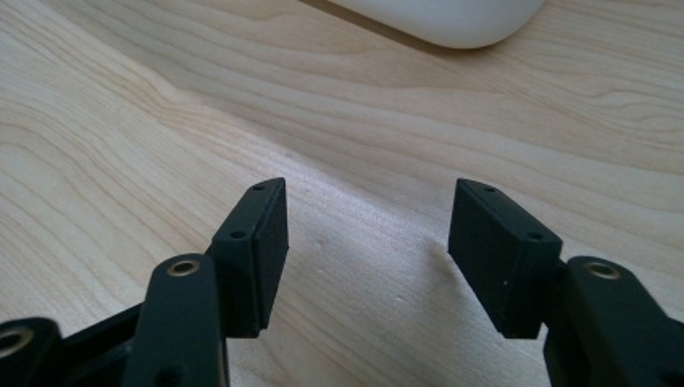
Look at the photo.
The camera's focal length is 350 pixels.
Compare the depth of the surface at (287, 241) and the surface at (278, 76). Which is farther?
Answer:
the surface at (278, 76)
how far away is the surface at (562, 220) from the camera in this shot
Report lengths in centimeters.
Answer:
11.9 centimetres
From the camera's point of view, is the surface at (237, 142) more than 29 centimetres away? Yes or no?
Answer:
no
